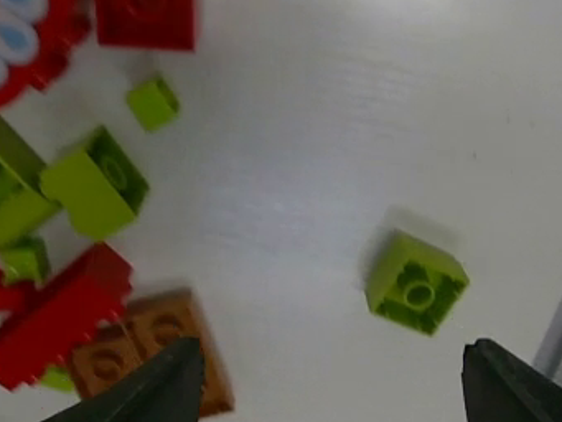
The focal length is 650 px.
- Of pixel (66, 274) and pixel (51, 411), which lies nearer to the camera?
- Pixel (66, 274) is closer to the camera.
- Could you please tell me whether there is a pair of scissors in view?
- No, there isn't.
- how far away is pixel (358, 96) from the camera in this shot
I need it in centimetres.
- It's about 25.5 cm away.
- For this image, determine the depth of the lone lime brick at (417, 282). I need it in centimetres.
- Depth: 26.5 cm.
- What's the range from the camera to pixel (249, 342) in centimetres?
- Approximately 30.1 cm.
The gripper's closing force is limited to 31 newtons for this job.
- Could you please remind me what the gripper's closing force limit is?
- The closing force limit is 31 newtons.
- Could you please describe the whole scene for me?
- Several toy building bricks in green, red and brown lie on a pale, smooth surface, mostly gathered on the left. One green brick sits apart on the right, with its hollow underside showing. Two dark gripper fingers reach in from the bottom of the view.
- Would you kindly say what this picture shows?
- It shows colourful toy building bricks scattered on a pale surface, with dark gripper fingers at the bottom edge.
